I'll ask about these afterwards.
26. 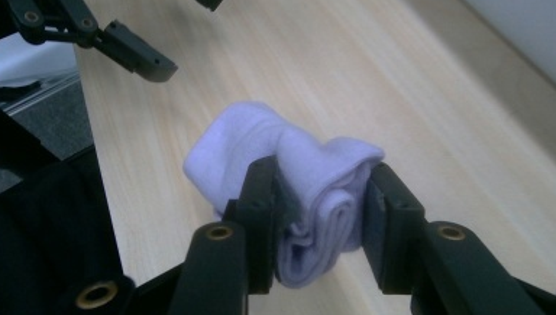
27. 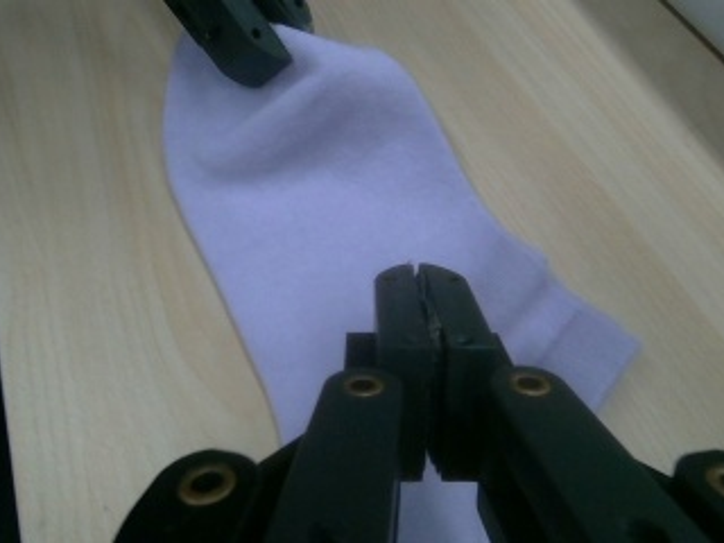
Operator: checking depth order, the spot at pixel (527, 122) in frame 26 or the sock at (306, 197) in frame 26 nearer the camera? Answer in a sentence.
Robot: The sock at (306, 197) in frame 26 is closest.
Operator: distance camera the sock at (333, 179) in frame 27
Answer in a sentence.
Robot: I'd estimate 16.3 cm.
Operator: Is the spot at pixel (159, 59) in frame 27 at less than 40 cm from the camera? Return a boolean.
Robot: true
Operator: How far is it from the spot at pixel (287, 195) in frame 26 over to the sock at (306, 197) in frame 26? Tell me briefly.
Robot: Straight line: 0.7 cm.
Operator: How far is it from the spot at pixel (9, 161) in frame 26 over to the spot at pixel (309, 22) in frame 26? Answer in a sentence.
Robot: It's about 38.3 cm.
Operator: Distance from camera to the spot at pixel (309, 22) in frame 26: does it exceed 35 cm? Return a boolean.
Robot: false
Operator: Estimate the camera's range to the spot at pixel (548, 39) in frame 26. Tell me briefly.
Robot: Roughly 16.0 cm from the viewpoint.
